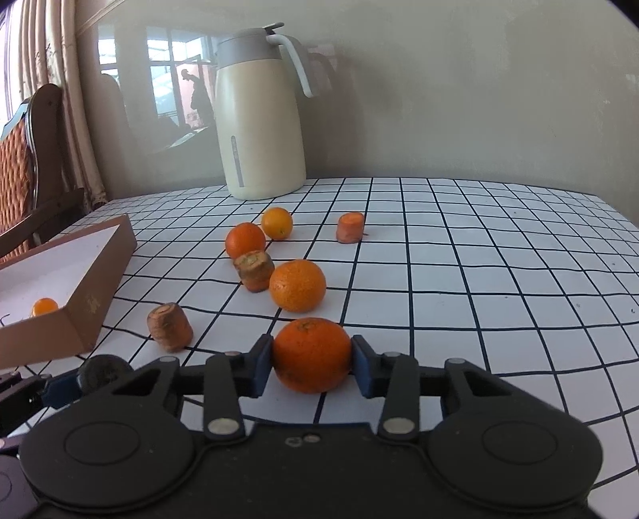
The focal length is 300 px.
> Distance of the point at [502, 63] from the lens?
About 341 millimeters.
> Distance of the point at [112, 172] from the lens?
About 649 millimeters.
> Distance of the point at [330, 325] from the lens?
About 132 millimeters.
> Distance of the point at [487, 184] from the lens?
About 426 millimeters.
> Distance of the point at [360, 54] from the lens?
About 405 millimeters.
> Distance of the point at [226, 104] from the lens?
About 376 millimeters.
